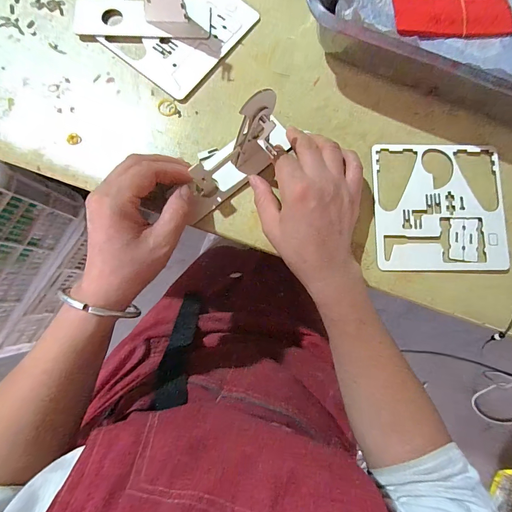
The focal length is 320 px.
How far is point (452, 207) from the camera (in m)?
0.346
